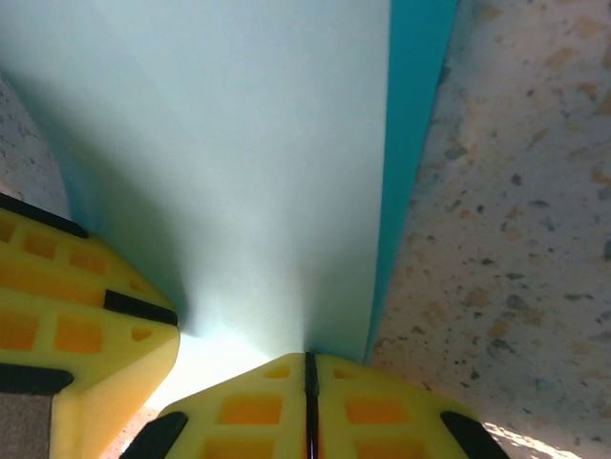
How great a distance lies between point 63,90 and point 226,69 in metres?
0.054

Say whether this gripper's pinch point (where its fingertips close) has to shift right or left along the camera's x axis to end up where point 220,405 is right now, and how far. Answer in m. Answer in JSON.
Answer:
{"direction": "left", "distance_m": 0.017}

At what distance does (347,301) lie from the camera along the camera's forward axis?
3.12 inches

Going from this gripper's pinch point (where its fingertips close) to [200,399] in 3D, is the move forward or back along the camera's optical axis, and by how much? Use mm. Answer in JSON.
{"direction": "back", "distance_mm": 25}

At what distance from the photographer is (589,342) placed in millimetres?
60

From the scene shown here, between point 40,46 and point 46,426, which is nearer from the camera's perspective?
point 46,426

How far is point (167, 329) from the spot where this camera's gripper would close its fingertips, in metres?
0.039

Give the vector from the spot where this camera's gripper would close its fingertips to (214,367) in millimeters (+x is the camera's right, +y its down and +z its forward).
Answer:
(-29, 6, 20)

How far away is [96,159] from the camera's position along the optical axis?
100 millimetres

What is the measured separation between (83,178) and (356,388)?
93 mm

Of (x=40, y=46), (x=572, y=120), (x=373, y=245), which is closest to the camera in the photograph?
(x=572, y=120)

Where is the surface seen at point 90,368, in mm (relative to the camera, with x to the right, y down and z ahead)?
(-42, 26, 72)

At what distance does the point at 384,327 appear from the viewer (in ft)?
0.257

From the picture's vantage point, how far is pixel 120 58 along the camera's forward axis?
0.270 ft

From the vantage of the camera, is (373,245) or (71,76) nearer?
(373,245)

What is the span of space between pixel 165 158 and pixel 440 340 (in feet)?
0.239

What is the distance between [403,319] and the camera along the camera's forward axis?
7.5cm

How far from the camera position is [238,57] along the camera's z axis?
0.222 feet

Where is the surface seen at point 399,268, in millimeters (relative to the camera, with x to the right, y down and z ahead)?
(18, 7, 71)

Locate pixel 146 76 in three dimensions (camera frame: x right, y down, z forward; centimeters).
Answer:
(-3.5, -3.4, 8.1)

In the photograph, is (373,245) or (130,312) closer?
(373,245)

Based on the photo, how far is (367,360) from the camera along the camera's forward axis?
0.085 meters

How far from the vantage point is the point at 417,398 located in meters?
0.067

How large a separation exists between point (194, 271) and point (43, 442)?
1.82 inches

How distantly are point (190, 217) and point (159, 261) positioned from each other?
22mm

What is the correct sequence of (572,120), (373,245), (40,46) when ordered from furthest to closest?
(40,46) > (373,245) > (572,120)

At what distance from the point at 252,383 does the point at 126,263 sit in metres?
0.060
